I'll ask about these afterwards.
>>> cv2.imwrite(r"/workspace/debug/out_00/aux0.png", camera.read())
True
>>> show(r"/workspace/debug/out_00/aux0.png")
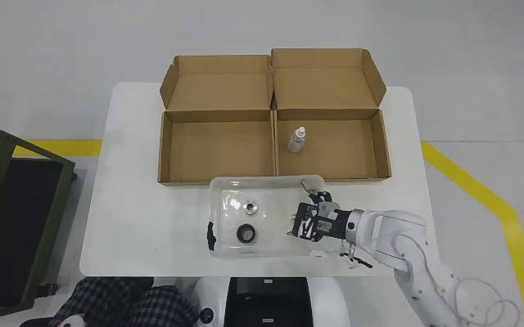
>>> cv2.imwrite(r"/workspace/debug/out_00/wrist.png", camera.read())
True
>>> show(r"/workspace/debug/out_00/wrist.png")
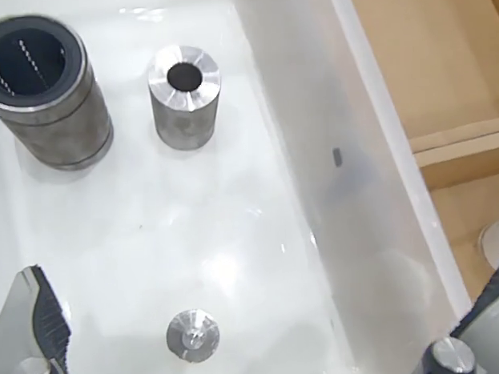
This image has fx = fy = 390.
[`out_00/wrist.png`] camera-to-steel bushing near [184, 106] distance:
19.4 centimetres.
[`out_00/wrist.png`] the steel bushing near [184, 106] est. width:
3.4 centimetres.
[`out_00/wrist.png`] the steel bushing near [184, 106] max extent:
5.9 centimetres.
